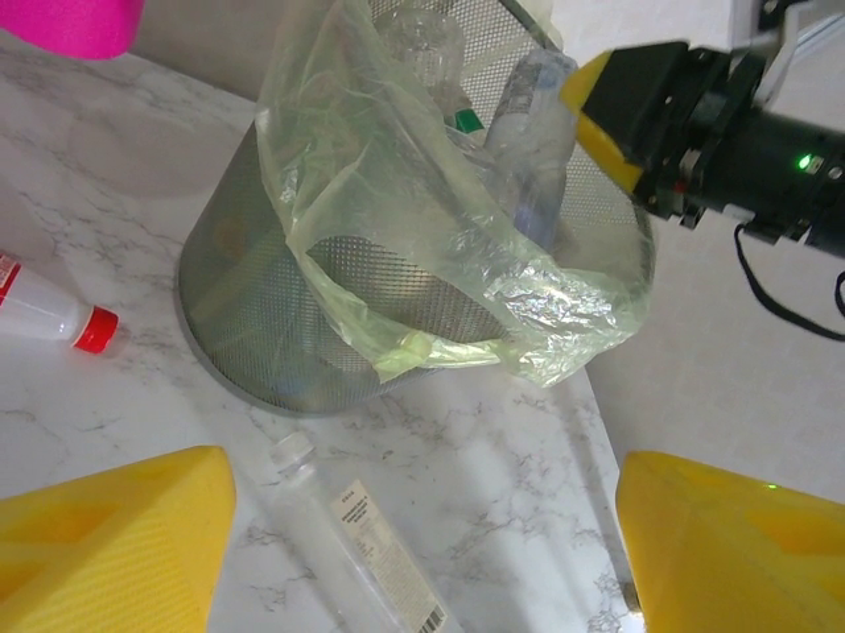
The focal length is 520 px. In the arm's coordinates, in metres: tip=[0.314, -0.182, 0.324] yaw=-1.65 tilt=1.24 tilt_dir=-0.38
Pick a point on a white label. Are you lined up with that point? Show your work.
White label: pixel (391, 566)
Where the gripper would land if lowered straight down: (65, 600)
Error right in the picture ~ 0.186 m
Error up in the picture ~ 0.033 m
Picture right, in the arm's axes = (cos(yaw), sin(yaw)) = (cos(-1.65), sin(-1.65)) = (-0.079, -0.997)
Picture up, in the arm's axes = (-sin(yaw), cos(yaw)) = (0.997, -0.079)
Move = error right * picture right + error up * picture up = 0.186 * (-0.079, -0.997) + 0.033 * (0.997, -0.079) = (0.018, -0.188) m
Goal = tip + move = (0.314, -0.182) + (0.018, -0.188) = (0.332, -0.370) m
Length of the move = sqrt(0.018**2 + (-0.188)**2) = 0.189 m
Lined up (within 0.02 m)? 0.189 >= 0.02, so no
